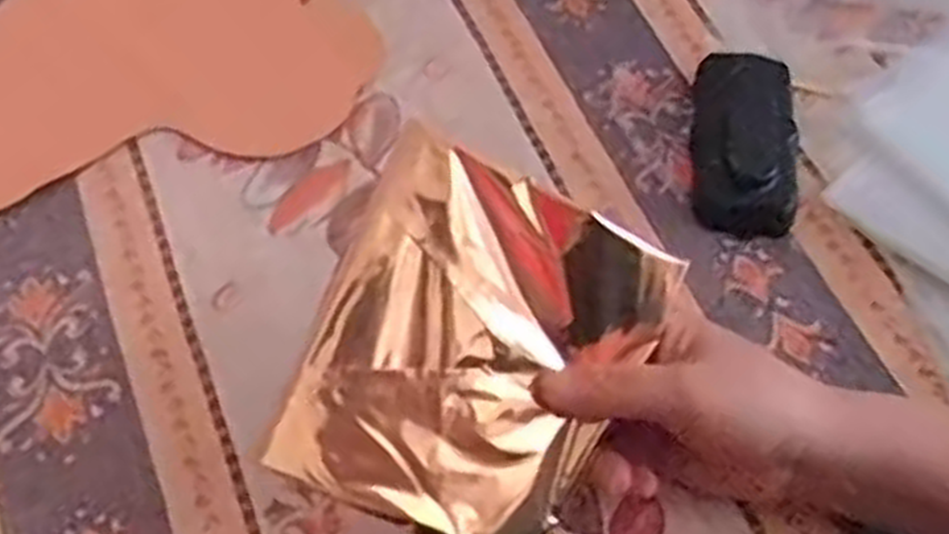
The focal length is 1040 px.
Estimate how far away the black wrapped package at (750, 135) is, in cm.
52.7
